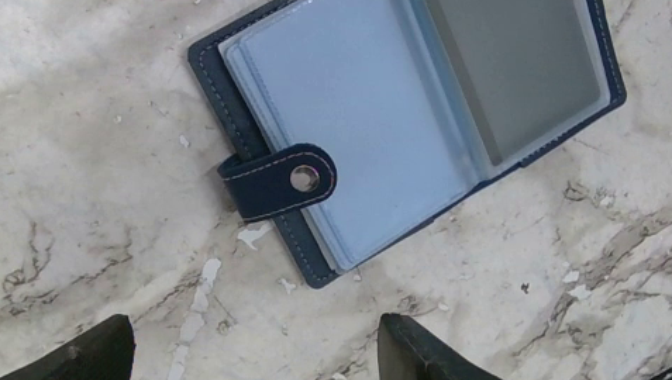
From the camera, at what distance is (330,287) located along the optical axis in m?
0.249

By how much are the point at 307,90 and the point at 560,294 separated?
0.162 meters

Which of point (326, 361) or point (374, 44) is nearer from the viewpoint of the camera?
point (374, 44)

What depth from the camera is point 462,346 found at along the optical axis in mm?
279

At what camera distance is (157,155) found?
213 millimetres

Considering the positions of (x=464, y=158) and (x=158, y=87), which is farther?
(x=464, y=158)

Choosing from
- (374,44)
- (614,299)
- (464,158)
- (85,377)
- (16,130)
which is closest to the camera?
(85,377)

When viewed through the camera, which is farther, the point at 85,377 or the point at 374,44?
the point at 374,44

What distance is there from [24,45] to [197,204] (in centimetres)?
7.7

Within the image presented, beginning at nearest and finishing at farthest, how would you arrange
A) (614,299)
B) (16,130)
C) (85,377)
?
1. (85,377)
2. (16,130)
3. (614,299)

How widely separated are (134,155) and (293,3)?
0.075 meters

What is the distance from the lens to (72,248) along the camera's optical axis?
0.687 feet

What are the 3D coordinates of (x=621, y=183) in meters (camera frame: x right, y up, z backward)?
(0.129, 0.002, -0.290)

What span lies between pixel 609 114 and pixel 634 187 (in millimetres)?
39

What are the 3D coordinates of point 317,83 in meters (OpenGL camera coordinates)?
(-0.007, 0.036, -0.217)

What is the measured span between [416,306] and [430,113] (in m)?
0.085

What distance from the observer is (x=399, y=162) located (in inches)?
9.27

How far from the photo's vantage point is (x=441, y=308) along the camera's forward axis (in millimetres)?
271

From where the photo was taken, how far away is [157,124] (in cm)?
21.1

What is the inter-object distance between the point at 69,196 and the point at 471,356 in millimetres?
188

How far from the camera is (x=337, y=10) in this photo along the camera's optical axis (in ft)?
0.706

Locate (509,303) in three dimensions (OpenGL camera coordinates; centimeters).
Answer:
(7.9, -5.2, -28.3)

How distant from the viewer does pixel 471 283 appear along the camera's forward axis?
273 millimetres
